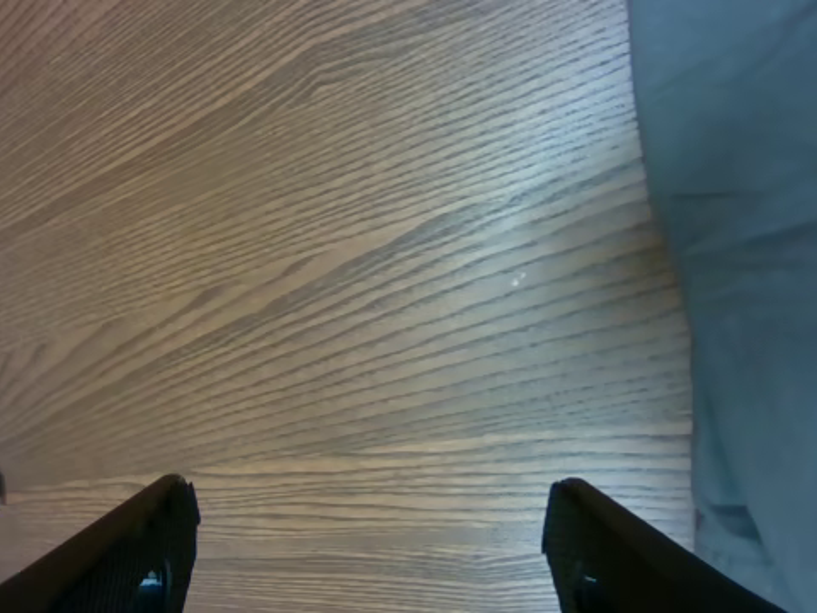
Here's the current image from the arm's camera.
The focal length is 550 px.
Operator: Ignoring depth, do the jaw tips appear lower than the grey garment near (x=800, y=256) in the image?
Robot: yes
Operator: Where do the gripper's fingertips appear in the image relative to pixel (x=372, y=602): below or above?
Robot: above
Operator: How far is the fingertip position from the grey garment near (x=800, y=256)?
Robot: 20.2 centimeters
